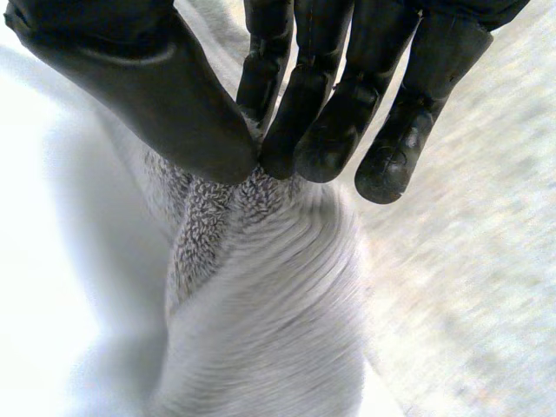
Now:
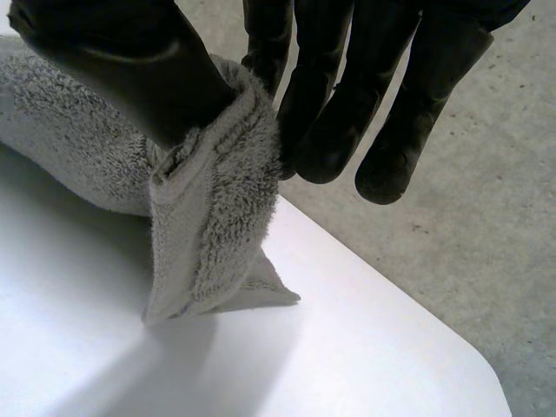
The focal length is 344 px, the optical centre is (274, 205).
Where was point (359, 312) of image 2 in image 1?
out of view
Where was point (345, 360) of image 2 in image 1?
out of view
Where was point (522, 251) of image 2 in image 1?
out of view
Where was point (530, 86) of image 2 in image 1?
out of view
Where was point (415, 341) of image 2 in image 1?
out of view
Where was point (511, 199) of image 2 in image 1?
out of view
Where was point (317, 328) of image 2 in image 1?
out of view
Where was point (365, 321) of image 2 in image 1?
out of view
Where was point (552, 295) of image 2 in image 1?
out of view
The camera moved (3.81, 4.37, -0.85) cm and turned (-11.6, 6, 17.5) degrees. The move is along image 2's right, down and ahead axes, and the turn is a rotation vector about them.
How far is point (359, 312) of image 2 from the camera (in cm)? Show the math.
In image 1: out of view, so can't triangulate
Estimated depth ≈ 47.2 cm
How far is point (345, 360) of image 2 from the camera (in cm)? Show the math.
In image 1: out of view, so can't triangulate
Estimated depth ≈ 37.0 cm
